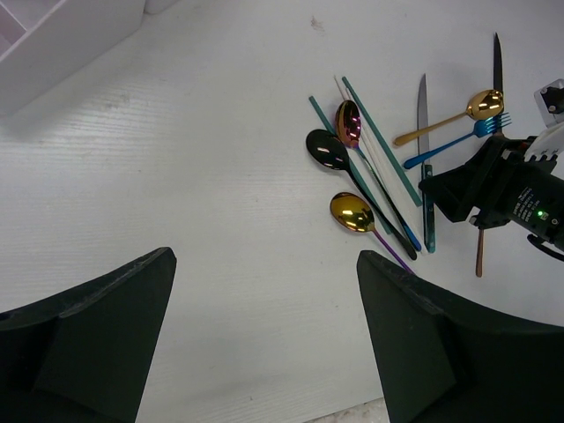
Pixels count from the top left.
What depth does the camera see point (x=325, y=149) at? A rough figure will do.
368 mm
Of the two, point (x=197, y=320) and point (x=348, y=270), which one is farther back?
point (x=348, y=270)
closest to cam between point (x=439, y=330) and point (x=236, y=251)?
point (x=439, y=330)
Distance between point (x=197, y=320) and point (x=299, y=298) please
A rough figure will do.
108 mm
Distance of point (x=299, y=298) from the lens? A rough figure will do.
366 mm
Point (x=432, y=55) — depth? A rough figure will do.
454 mm
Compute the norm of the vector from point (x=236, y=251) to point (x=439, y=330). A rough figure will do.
273 mm
